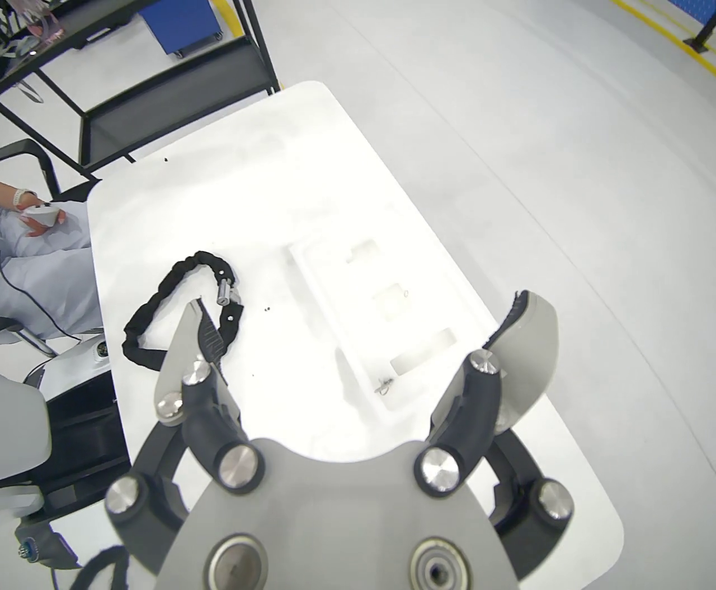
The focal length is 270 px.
Input: Depth to the key at (386, 385), please. Give it in cm. Just the number.
Output: 35.8
Input: Depth to the spot at (456, 92), please. Give it in cm. Just the number.
Output: 135.2
Input: Depth to the spot at (512, 67), please. Give it in cm. Just the number.
Output: 137.7
Input: Depth to the spot at (438, 46), please. Give it in cm. Just the number.
Output: 147.4
Input: Depth to the spot at (221, 73), please. Give it in cm. Just the number.
Output: 93.7
Input: Depth to the spot at (356, 28), please. Give it in cm. Just the number.
Output: 159.0
